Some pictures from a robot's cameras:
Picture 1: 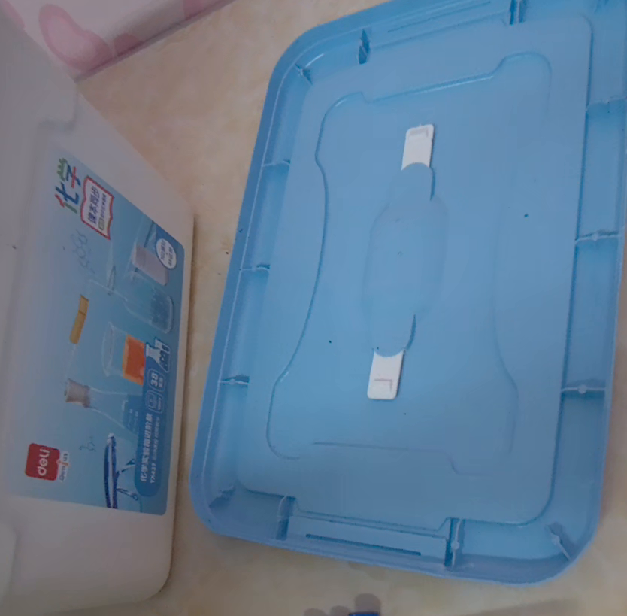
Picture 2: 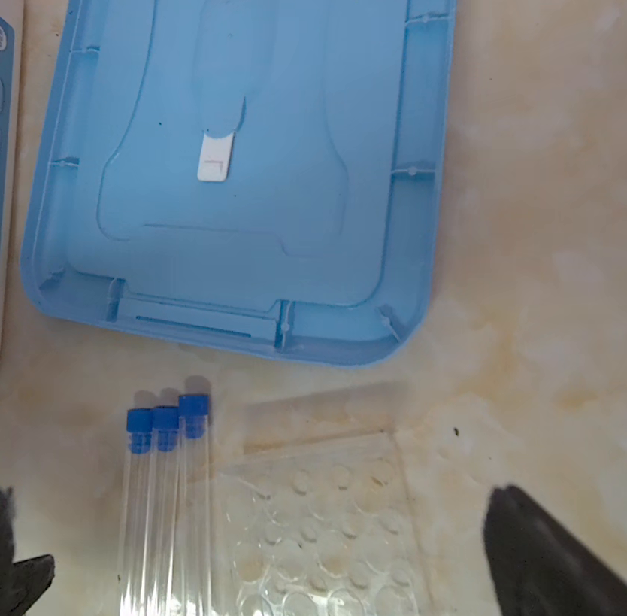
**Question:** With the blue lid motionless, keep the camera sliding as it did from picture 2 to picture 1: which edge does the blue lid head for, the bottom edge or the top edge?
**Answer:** the bottom edge

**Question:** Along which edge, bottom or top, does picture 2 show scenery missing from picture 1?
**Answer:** bottom

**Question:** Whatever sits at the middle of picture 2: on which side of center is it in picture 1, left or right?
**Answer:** right

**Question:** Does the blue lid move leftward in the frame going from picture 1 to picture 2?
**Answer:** yes

